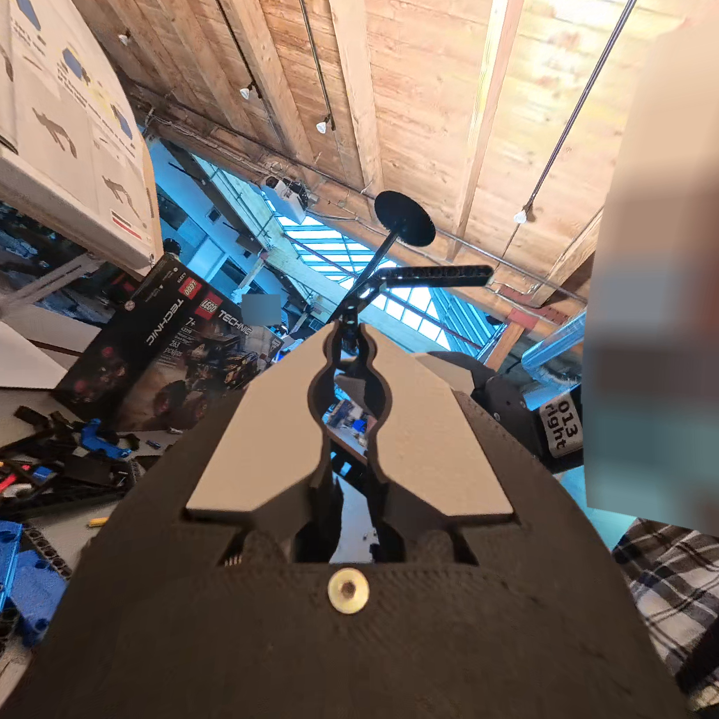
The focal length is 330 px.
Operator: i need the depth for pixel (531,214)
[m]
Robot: 3.457 m
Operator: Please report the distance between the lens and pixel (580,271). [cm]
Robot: 361.1 cm
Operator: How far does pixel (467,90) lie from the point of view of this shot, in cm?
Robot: 272.8 cm
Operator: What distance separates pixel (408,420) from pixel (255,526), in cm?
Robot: 4.3 cm
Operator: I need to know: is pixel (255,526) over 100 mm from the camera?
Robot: Nope
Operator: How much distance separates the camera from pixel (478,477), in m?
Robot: 0.071 m
